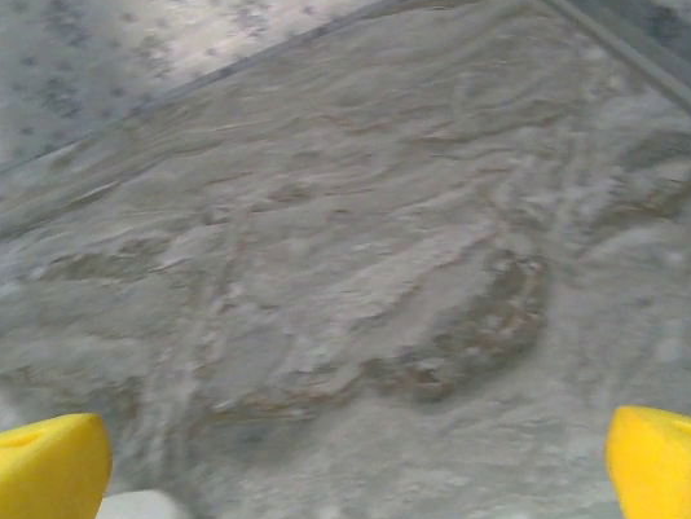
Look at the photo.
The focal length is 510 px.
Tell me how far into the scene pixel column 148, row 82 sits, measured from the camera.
Estimated at 0.562 m.
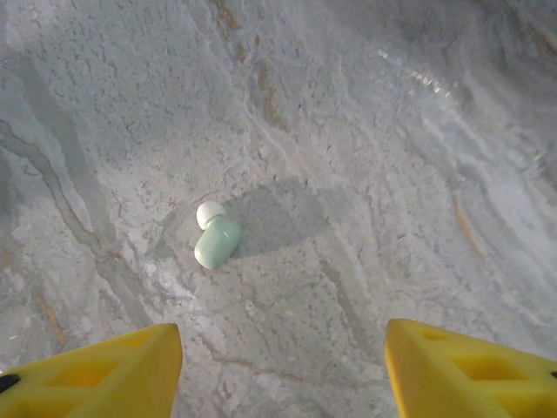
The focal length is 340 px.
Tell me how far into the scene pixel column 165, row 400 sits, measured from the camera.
Estimated at 0.084 m.
